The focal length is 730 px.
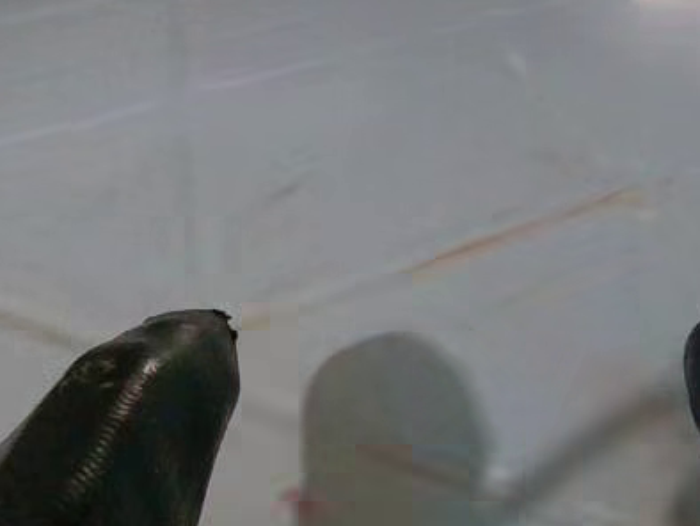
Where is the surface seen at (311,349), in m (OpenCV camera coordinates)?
(-0.008, 0.018, 0.150)

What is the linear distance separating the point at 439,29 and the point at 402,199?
0.113m

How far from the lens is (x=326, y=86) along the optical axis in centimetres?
24.6

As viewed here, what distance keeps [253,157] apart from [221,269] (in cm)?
5.1

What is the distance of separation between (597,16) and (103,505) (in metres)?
0.259

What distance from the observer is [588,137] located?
0.202 meters

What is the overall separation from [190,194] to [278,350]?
6.8 cm

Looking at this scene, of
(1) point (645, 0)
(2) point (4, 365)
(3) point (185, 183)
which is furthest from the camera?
(1) point (645, 0)

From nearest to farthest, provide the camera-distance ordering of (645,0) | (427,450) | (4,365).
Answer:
1. (427,450)
2. (4,365)
3. (645,0)

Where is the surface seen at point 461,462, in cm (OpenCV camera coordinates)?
(1.9, 3.5, 12.5)

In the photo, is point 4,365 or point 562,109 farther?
point 562,109

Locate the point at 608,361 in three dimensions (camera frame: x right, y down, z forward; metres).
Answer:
(0.051, 0.019, 0.138)

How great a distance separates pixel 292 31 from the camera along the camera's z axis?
288mm

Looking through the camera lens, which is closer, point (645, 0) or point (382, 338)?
point (382, 338)

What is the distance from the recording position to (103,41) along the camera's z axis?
301mm

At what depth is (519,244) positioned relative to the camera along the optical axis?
169 mm

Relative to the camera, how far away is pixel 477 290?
0.158m

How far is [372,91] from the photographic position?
0.782 feet

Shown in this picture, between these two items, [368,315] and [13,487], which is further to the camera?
[368,315]

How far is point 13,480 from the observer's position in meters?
0.065

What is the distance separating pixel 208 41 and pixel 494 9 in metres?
0.112

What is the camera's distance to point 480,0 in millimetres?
292

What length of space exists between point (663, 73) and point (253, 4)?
6.84 inches
